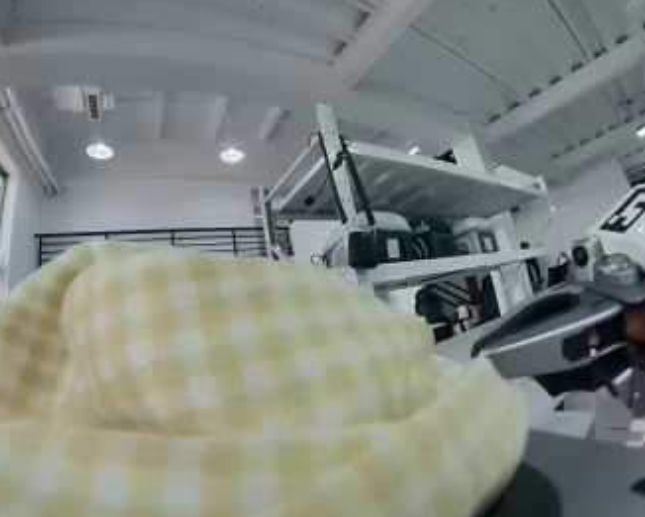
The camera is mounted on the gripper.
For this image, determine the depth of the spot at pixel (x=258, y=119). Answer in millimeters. The spot at pixel (x=258, y=119) sits about 6730 millimeters away.
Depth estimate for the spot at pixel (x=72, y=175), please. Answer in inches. Looks like 225.0 inches.
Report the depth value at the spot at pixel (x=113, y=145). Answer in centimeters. That's 603.7 centimeters.
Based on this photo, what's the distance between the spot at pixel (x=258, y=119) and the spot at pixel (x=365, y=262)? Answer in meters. About 7.009 meters apart.
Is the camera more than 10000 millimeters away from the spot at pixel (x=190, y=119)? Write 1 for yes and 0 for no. 0
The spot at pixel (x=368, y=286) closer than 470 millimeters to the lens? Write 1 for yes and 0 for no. 0
